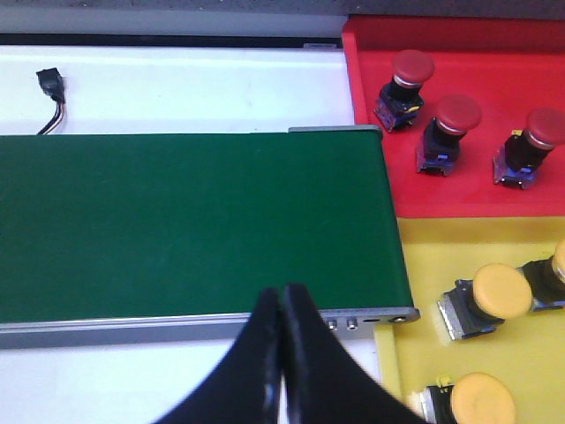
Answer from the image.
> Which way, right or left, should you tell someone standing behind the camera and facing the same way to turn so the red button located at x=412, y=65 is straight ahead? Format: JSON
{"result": "right"}
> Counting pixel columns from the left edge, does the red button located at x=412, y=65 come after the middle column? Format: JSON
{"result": "yes"}
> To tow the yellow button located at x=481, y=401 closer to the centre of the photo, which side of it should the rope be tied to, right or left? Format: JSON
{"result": "left"}
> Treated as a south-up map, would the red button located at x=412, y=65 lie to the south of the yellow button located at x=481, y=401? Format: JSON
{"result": "yes"}
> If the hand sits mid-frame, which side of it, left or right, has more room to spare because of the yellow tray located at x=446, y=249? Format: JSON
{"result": "left"}
